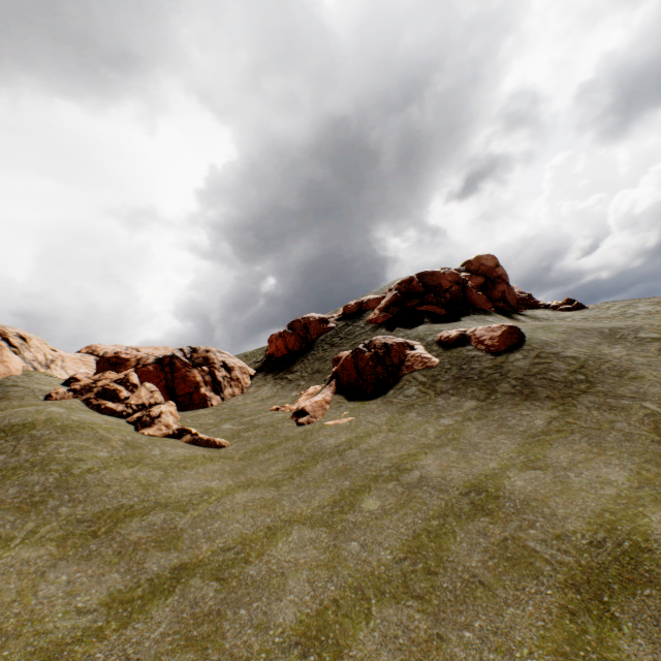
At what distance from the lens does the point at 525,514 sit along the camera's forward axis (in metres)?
8.37

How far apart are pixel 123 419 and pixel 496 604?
1867 centimetres

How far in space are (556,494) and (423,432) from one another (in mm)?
6032

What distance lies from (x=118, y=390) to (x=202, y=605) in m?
15.6

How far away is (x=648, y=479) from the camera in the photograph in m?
9.16

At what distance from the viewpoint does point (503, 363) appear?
1797cm

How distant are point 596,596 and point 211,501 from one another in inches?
398

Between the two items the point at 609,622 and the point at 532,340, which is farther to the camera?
the point at 532,340

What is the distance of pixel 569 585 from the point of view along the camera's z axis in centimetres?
653

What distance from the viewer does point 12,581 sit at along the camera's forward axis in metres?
7.59

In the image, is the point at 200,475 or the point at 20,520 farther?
the point at 200,475

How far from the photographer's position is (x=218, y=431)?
19.1 m

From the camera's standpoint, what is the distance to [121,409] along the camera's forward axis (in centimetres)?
1847

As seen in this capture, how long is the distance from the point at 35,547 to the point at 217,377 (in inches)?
761

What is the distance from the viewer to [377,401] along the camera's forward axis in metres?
19.3

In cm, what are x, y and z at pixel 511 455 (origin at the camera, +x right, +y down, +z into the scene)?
(630, 436, 1148)

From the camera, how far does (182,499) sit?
36.1 ft

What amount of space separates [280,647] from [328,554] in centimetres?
240

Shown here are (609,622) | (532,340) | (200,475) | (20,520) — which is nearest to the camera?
(609,622)

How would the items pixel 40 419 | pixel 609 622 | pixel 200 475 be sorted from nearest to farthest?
1. pixel 609 622
2. pixel 200 475
3. pixel 40 419

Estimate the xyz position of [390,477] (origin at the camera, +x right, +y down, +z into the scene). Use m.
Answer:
(2.09, 5.09, 11.44)

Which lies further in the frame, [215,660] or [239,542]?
[239,542]

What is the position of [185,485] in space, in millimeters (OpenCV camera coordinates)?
(-5231, 5603, 11914)
